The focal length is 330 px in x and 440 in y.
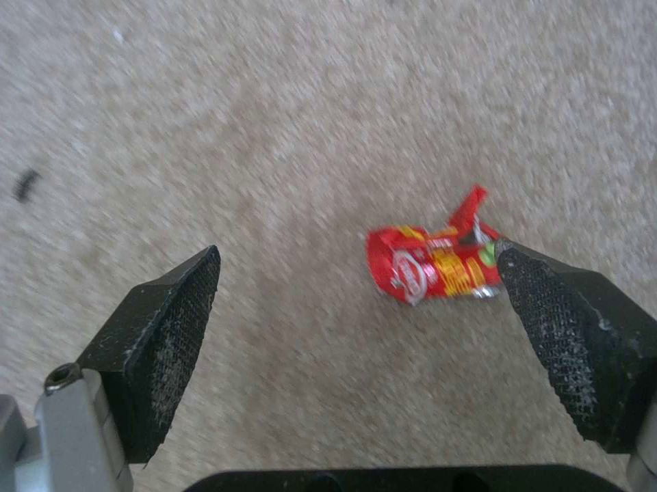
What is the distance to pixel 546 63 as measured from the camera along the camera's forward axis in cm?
20.2

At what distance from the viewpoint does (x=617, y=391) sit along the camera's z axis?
2.89 inches

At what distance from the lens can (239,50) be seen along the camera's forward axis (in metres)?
0.191

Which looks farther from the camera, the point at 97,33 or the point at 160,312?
the point at 97,33

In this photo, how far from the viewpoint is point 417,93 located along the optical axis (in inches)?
7.59

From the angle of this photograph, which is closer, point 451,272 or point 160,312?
point 160,312

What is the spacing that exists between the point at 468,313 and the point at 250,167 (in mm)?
128

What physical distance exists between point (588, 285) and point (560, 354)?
0.016 metres

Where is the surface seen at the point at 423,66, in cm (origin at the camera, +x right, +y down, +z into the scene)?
(5.6, -8.0, 19.6)

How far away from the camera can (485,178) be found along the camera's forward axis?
7.27 inches

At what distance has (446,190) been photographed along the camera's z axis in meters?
0.182

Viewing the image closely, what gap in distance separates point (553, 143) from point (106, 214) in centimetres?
24.9

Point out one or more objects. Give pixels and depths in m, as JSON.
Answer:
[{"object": "tiny red wrapper", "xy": [428, 268], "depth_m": 0.161}]

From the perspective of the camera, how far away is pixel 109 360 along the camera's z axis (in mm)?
73

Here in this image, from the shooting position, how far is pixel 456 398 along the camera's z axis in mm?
161

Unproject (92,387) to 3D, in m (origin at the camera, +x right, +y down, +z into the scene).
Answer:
(-0.049, 0.022, 0.068)

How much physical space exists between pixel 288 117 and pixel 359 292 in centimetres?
8.3
